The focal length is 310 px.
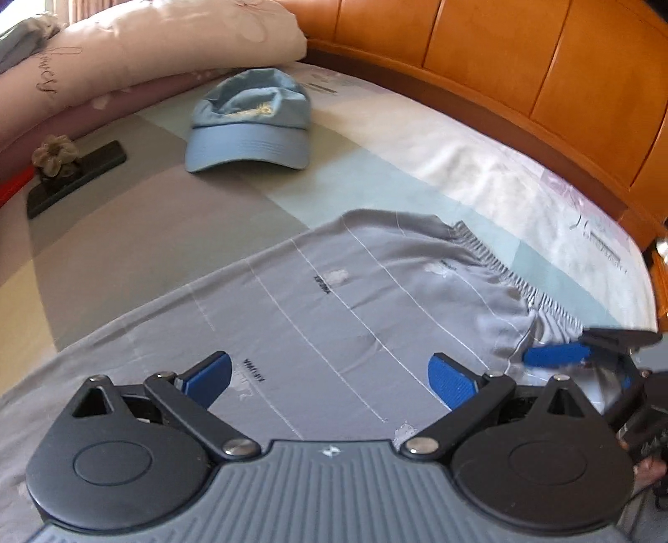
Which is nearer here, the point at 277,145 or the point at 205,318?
the point at 205,318

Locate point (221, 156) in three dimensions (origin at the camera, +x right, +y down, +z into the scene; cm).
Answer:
(-11.4, -13.1, 29.3)

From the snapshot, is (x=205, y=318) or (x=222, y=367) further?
(x=205, y=318)

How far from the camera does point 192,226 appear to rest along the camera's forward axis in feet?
0.855

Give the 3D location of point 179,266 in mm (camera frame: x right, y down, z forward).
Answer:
(-123, -13, 233)

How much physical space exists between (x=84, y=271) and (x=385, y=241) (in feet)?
0.912

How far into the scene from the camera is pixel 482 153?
1.461 feet

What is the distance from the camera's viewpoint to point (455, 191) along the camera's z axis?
1.170 feet

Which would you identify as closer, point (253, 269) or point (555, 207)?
point (253, 269)

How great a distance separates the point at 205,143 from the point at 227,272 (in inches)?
7.18

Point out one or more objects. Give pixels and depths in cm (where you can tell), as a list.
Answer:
- small fabric flower (54, 154)
- bed (479, 167): 41.0 cm
- orange wooden headboard (542, 83): 40.4 cm
- light blue cap (251, 125): 32.2 cm
- long cream pillow (167, 46): 36.7 cm
- grey trousers (355, 300): 23.5 cm

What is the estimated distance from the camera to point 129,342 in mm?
186

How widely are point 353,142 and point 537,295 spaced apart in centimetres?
30.1

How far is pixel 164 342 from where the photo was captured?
19.2 centimetres

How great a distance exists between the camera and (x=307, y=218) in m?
0.288

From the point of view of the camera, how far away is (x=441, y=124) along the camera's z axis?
1.640 feet

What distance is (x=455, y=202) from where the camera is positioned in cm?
34.1

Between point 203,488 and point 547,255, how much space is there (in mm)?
390
